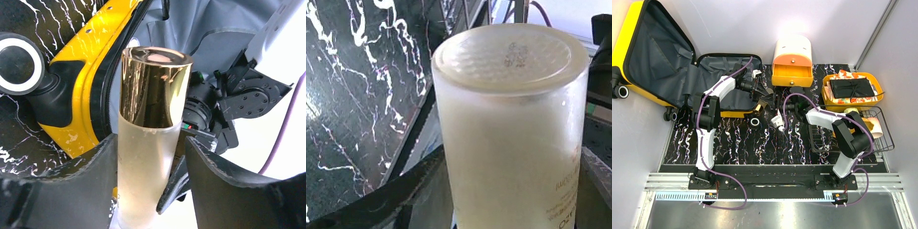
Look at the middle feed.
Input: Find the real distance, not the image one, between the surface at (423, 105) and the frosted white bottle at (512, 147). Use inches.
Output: 17.2 in.
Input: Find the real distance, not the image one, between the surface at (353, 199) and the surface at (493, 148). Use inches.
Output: 13.3 in.
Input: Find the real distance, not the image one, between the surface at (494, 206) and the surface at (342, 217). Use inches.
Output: 1.8 in.
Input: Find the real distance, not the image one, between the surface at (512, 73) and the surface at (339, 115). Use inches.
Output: 10.6 in.
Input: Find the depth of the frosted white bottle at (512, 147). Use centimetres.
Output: 9.8 cm.
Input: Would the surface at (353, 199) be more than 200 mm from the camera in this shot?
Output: Yes.
